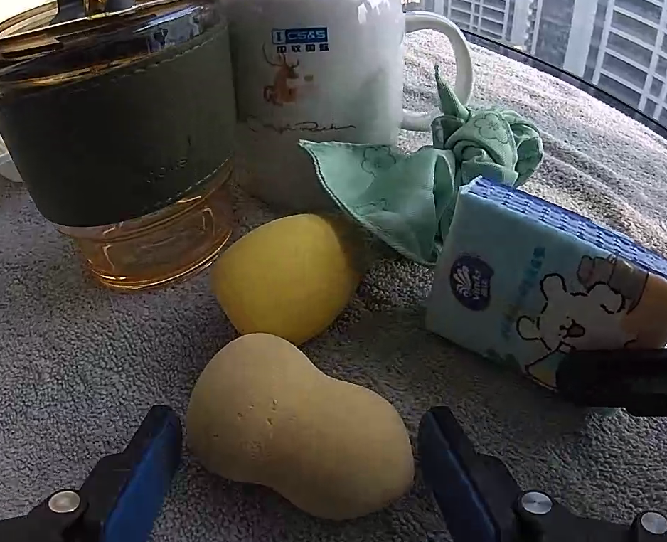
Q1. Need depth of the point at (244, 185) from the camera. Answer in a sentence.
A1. I'd estimate 20.4 cm.

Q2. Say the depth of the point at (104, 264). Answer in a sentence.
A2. The point at (104, 264) sits about 15.4 cm away.

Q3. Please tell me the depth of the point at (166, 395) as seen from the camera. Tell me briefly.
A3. Close to 13.4 cm.

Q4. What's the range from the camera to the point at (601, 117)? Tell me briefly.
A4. Looks like 30.2 cm.

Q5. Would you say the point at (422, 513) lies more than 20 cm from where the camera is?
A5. no

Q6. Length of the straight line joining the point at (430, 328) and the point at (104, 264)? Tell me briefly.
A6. Estimated: 12.4 cm.

